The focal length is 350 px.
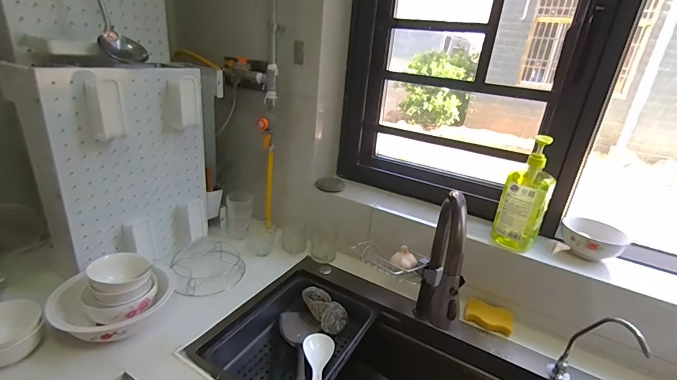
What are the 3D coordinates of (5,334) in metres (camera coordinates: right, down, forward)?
(-0.630, 0.274, 0.661)

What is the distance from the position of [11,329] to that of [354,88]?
983 millimetres

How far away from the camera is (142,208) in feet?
2.882

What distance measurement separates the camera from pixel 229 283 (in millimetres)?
894

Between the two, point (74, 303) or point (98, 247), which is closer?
point (74, 303)

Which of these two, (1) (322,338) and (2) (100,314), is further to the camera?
(1) (322,338)

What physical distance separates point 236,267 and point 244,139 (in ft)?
1.275

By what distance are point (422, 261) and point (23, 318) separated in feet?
2.726

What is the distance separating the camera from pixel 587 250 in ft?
2.585

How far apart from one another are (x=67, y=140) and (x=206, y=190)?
1.294 feet

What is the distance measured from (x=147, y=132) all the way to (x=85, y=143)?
0.137 metres

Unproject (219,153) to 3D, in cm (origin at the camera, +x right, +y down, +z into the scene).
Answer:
(-36.8, -11.4, 107.8)

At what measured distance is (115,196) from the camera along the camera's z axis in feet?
2.654

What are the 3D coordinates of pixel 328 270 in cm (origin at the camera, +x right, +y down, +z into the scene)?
(-2.9, 23.0, 98.9)

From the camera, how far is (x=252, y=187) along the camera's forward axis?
3.625 ft

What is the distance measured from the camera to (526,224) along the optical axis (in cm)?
80.3

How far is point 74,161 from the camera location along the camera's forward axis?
71.5 cm

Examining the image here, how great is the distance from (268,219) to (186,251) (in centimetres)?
26.6

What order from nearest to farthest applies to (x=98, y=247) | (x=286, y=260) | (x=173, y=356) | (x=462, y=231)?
(x=462, y=231), (x=173, y=356), (x=98, y=247), (x=286, y=260)

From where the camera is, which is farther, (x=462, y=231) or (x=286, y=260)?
(x=286, y=260)

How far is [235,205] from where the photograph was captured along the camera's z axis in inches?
41.36

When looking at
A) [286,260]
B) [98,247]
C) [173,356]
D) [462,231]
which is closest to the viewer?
[462,231]

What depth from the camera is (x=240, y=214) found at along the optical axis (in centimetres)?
107.1
